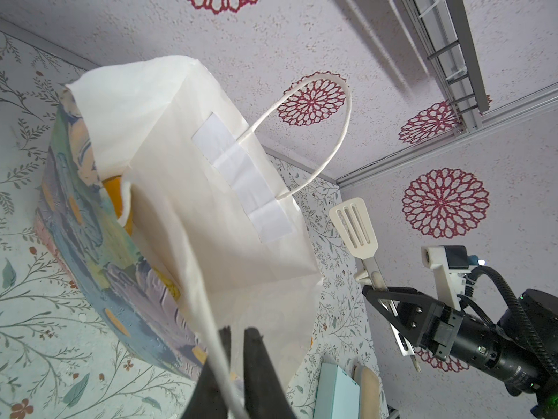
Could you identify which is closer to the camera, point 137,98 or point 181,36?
point 137,98

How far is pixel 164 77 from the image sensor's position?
0.165 meters

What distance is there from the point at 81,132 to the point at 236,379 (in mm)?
121

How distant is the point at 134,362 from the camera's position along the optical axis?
0.990 feet

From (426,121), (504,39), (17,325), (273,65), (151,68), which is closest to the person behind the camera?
(151,68)

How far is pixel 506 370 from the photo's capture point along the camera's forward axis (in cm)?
35.3

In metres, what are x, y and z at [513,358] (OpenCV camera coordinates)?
(0.290, 0.175, 0.352)

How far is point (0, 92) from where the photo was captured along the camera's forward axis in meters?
0.256

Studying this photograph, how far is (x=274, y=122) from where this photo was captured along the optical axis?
653mm

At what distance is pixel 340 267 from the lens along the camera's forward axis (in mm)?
816

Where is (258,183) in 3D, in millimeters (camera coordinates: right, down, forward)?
(-21, -22, 218)

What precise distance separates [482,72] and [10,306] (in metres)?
0.964

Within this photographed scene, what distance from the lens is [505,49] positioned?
57.7cm

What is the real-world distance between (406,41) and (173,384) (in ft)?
2.319

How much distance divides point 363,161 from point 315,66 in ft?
1.664

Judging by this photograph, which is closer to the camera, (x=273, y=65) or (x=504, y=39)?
(x=273, y=65)

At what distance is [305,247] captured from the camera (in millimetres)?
224

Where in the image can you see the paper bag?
(175, 182)
